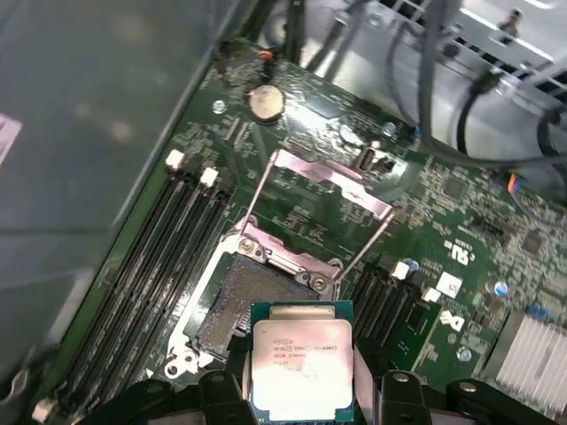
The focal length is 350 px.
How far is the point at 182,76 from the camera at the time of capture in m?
0.185

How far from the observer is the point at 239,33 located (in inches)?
8.62

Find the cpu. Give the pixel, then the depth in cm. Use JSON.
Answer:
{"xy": [301, 363], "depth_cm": 14.5}

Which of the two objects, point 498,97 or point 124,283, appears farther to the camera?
point 498,97

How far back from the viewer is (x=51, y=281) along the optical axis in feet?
0.529

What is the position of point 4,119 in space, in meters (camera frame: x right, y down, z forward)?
(-0.076, -0.026, 0.094)

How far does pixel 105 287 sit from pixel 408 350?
17.0cm

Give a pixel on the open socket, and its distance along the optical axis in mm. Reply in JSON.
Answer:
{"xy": [244, 301], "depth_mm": 199}

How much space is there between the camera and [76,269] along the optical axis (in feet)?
0.584

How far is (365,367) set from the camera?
0.396ft

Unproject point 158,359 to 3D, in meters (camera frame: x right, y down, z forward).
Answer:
(-0.072, 0.081, 0.199)

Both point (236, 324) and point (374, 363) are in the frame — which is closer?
point (374, 363)

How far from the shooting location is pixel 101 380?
0.195 metres

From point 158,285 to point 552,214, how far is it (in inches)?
9.50

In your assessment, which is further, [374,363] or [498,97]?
[498,97]

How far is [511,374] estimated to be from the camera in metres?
0.199

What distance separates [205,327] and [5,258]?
0.105 metres

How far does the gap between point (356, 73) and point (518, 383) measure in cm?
20.9

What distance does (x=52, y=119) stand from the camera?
0.111 meters
